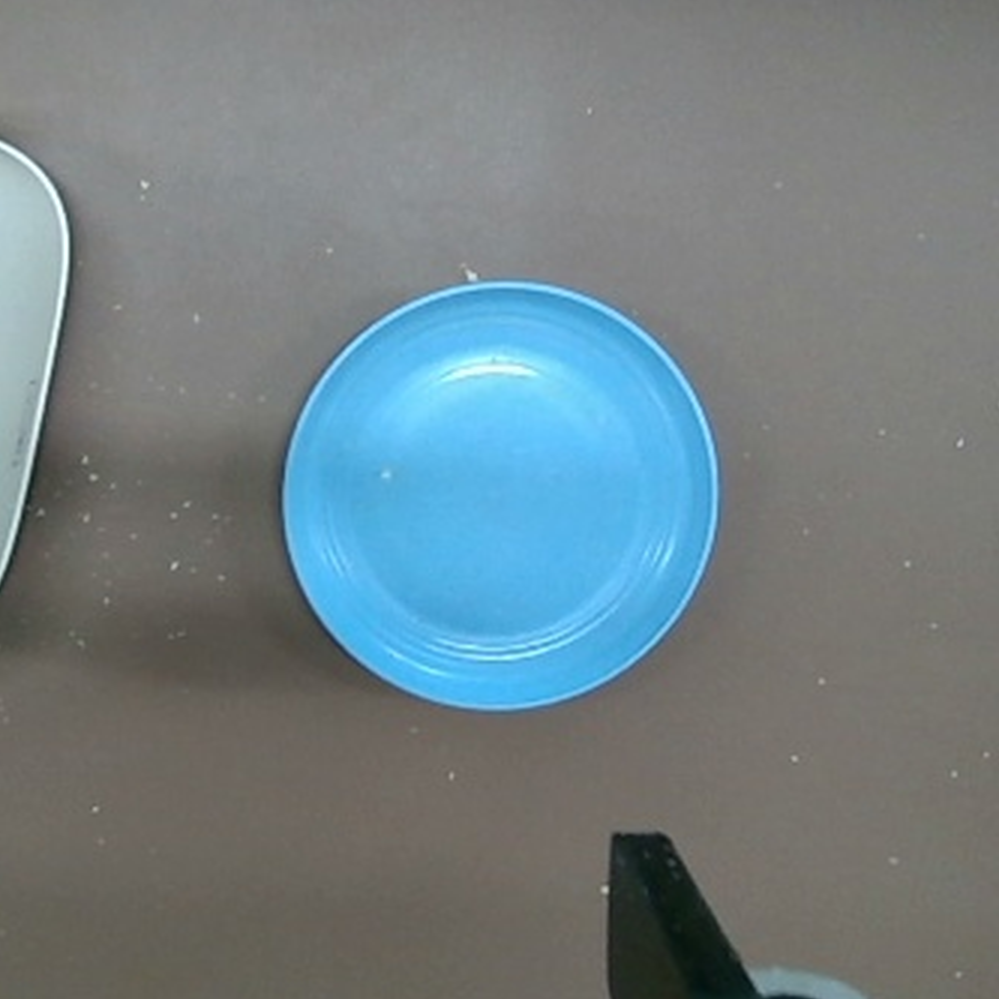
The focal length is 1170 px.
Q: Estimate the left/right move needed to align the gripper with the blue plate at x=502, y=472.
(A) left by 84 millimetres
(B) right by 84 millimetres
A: (B) right by 84 millimetres
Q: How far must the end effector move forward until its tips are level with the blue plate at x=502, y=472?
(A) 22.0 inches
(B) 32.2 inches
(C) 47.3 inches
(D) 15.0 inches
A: (D) 15.0 inches
